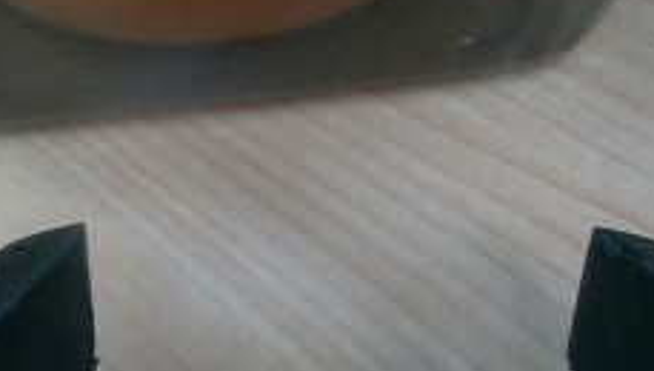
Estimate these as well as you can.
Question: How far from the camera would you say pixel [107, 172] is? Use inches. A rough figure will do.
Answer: 6 inches

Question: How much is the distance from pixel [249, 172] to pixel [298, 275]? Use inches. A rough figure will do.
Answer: 1 inch

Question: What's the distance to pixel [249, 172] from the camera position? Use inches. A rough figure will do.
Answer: 6 inches

